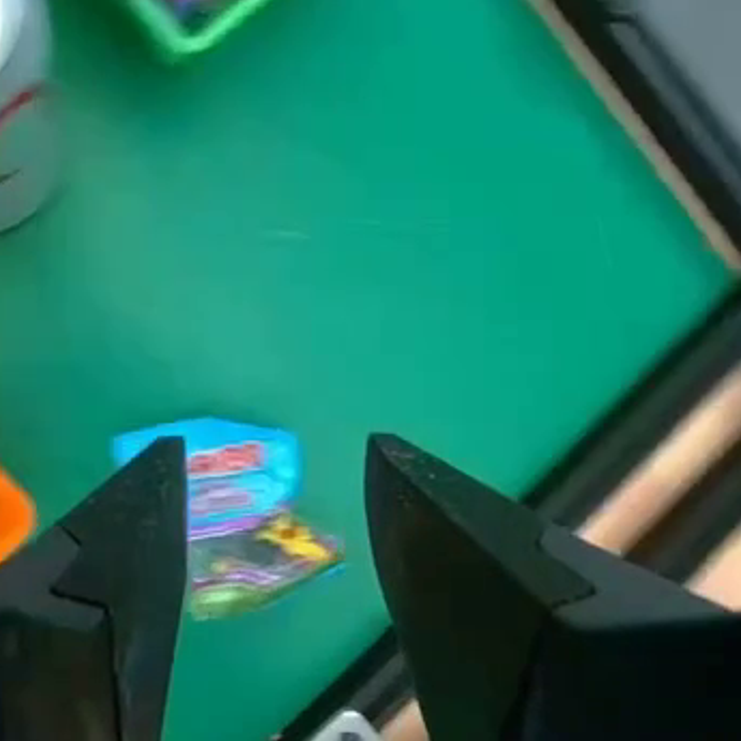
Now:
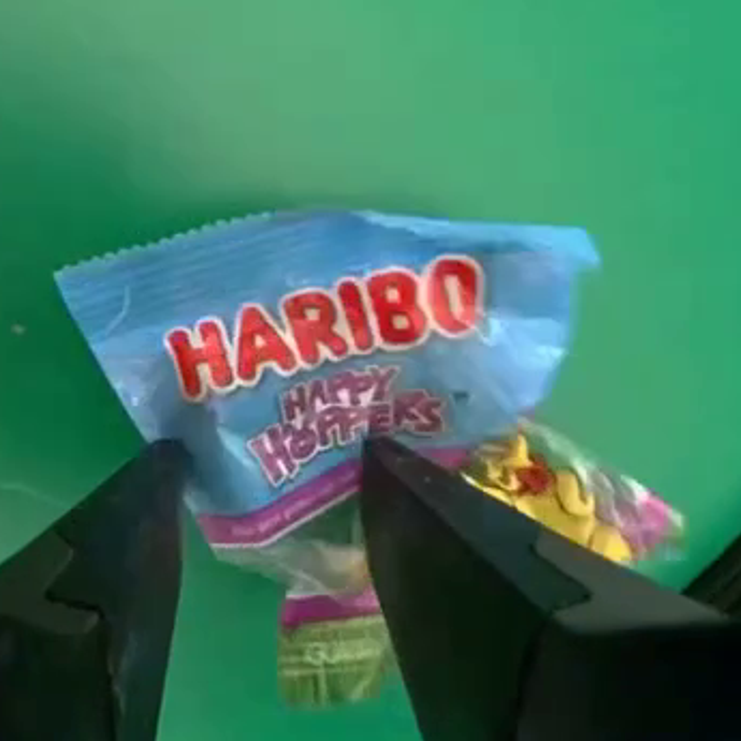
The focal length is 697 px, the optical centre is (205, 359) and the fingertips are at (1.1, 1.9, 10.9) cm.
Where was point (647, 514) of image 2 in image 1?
[334, 546]
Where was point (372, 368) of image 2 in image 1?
[227, 480]
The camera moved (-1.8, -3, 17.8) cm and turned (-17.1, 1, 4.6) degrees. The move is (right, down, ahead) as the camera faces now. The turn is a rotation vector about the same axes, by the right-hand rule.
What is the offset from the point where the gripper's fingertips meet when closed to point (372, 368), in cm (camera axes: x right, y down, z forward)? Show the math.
Same point in image 1: (227, 480)
Lens distortion: small
Without the rotation = (227, 480) rotated by (17.1, -1, -4.6) degrees = (216, 269)
Shift in x = 216 − 372 = -156 px
Pixels from centre = 216 − 205 = 11 px
Depth = (focal length × move right − pixels from centre × move ahead) / shift = (697 × (-1.8) − 11 × 17.8) / (-156) = (-1254.6 − 195.8) / (-156) = -1450.4 / (-156) = 9.3 cm
Right of the camera = (x − centre x) × depth / focal length = (372 − 205) × 9.3 / 697 = 2.2 cm
Down from the camera = (y − centre y) × depth / focal length = (368 − 359) × 9.3 / 697 = 0.1 cm
Offset = (right, down, depth) − fingertips = (2.2, 0.1, 9.3) − (1.1, 1.9, 10.9) = (1.1, -1.8, -1.6) cm
If I closed now, would that point be between the fingertips? no
